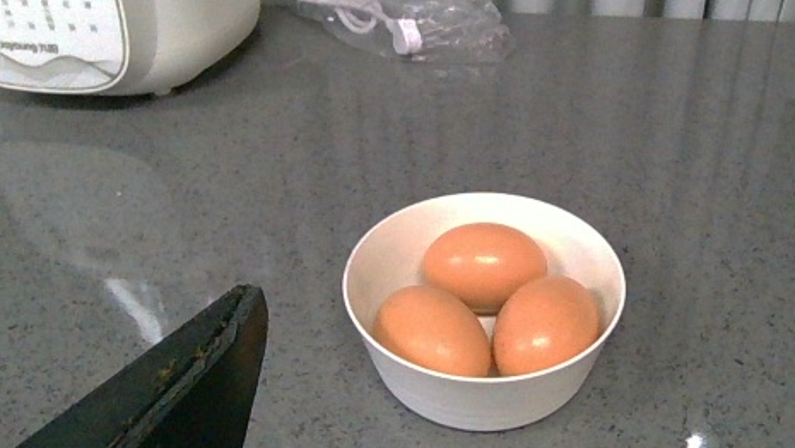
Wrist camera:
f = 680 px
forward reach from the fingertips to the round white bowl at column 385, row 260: 6.9 in
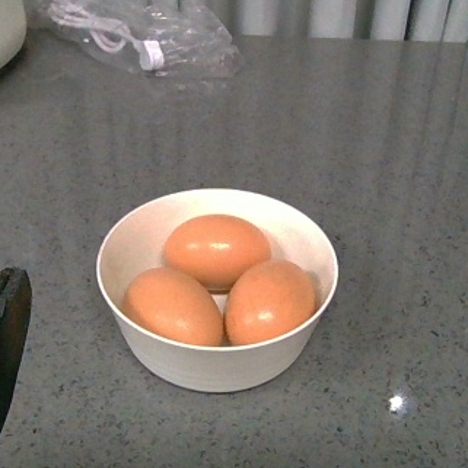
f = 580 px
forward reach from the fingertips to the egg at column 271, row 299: 4.8 in
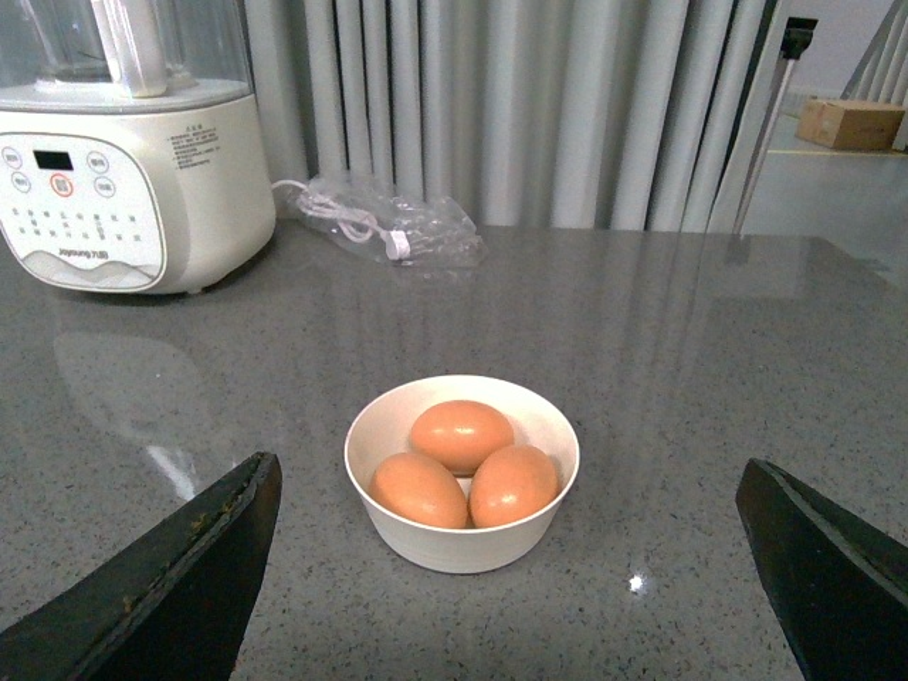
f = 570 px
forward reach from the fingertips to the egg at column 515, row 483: 4.8 in
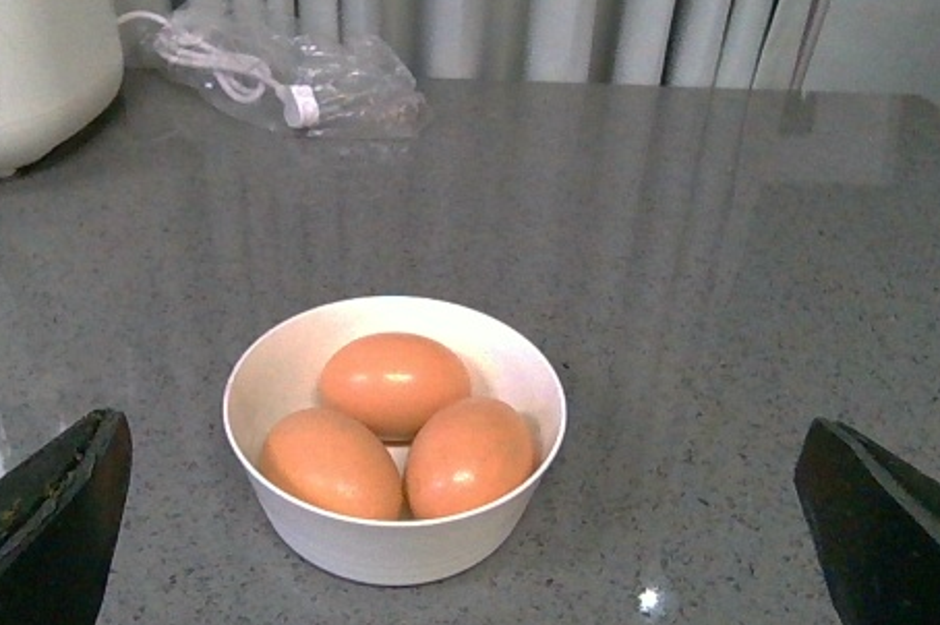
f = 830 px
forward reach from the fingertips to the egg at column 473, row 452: 4.8 in
